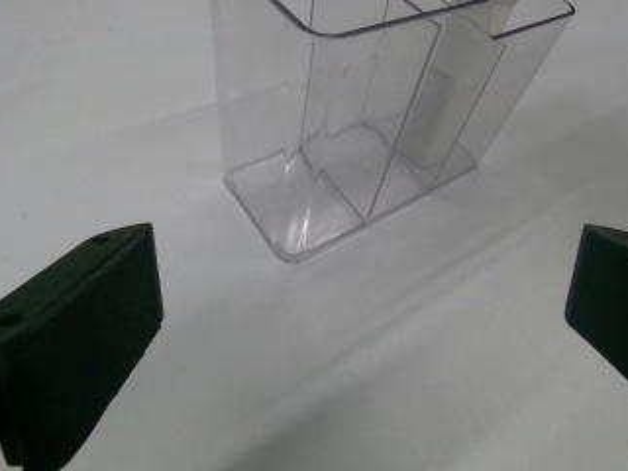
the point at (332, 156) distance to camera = 135mm.
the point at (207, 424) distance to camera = 140mm.
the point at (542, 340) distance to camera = 173mm.
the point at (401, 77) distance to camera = 124mm.
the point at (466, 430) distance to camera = 149mm.
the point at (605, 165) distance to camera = 247mm.
